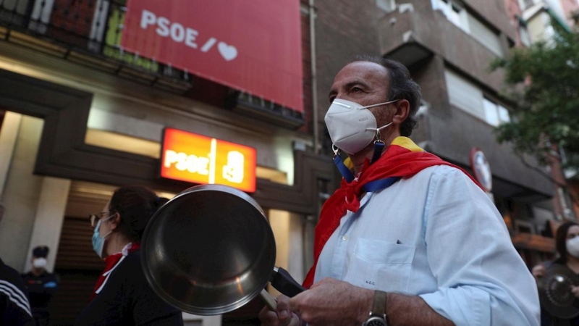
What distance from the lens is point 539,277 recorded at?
3963 millimetres

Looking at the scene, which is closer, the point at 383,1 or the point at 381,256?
the point at 381,256

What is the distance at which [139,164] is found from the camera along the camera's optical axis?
5.93 meters

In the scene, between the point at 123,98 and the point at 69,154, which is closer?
the point at 69,154

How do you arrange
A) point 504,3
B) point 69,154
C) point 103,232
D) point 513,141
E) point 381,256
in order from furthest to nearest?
point 504,3 → point 513,141 → point 69,154 → point 103,232 → point 381,256

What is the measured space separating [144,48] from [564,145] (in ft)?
38.1

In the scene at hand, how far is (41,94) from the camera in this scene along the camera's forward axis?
525 centimetres

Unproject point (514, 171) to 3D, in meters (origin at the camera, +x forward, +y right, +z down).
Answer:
(12.90, 7.94, 0.29)

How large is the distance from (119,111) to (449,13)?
12144mm

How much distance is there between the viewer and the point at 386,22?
11.5 meters

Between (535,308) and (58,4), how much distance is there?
764cm

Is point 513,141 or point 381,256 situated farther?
point 513,141

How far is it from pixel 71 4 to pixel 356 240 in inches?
281

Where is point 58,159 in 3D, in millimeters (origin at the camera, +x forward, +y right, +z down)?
(5051, -3190, -55)

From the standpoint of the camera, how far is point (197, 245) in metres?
1.20

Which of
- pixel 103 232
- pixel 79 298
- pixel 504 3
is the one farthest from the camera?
pixel 504 3

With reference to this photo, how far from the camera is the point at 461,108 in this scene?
477 inches

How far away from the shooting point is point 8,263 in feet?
16.4

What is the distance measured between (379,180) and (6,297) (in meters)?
2.45

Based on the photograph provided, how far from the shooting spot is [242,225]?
3.86 feet

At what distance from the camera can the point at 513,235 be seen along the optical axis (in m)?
12.1

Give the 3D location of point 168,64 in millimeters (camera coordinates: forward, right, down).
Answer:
(6145, -2022, -1646)

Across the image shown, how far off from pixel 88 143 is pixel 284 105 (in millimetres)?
3657
